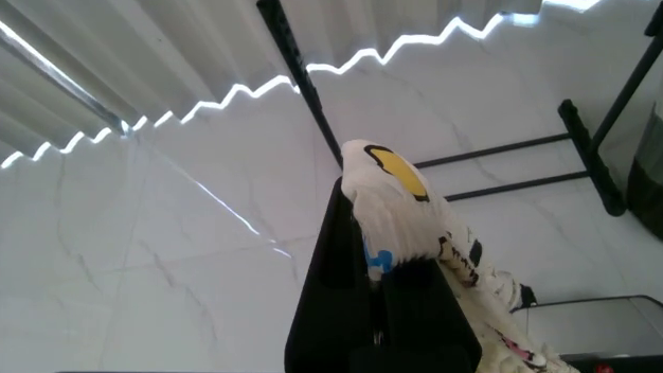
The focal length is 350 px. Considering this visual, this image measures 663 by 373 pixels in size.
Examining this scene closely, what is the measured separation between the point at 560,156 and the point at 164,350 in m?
1.388

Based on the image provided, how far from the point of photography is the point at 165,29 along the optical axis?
4.394 ft

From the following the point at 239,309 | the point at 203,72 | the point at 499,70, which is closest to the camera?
the point at 239,309

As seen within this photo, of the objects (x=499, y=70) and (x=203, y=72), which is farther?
(x=203, y=72)

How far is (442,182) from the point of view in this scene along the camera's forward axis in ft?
3.716

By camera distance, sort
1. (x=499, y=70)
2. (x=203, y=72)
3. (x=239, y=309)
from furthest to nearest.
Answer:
(x=203, y=72) → (x=499, y=70) → (x=239, y=309)

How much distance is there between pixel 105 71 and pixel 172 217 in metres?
0.702

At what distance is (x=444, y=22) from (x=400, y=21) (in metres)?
0.178

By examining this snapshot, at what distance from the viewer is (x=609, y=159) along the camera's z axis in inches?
40.54

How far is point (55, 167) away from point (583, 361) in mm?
2127

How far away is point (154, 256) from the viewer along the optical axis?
1271mm

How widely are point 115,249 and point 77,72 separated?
76.6 cm

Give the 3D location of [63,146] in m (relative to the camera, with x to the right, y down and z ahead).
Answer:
(-1.360, -0.201, 1.731)

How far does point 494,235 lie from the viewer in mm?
1010

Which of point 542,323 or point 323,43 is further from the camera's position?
point 323,43

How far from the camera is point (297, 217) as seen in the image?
1207 millimetres

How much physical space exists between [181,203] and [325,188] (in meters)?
0.596

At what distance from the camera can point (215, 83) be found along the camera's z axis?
1590 mm

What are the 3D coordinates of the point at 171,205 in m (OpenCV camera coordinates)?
(-0.646, 0.077, 1.380)

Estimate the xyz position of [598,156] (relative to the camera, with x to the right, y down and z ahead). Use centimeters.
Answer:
(78.6, -8.9, 100.9)

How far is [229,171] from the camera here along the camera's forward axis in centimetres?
138.8

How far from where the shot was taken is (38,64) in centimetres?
137.4

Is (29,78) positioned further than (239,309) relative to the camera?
Yes
